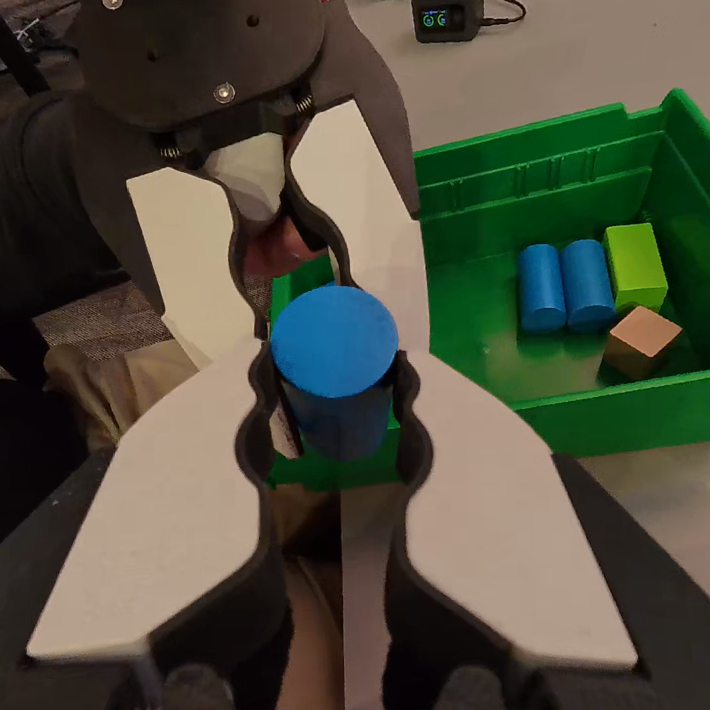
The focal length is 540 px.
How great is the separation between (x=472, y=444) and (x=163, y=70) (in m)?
0.140

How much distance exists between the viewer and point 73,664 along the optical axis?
0.057 m

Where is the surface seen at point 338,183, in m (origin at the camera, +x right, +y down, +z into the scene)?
(-0.006, -0.049, 0.161)

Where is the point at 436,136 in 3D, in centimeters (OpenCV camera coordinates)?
(8.1, -22.2, 57.9)

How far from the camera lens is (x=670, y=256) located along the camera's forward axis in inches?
15.28

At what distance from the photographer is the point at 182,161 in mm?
167

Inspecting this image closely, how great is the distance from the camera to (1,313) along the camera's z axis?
38.5 cm

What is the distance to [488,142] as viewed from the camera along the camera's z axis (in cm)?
38.4

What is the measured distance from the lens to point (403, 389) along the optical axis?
11.5 cm

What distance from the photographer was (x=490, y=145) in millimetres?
385

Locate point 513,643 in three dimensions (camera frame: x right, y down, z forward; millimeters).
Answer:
(19, 34, 62)

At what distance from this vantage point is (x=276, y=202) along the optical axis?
193 millimetres

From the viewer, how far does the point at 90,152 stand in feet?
0.522
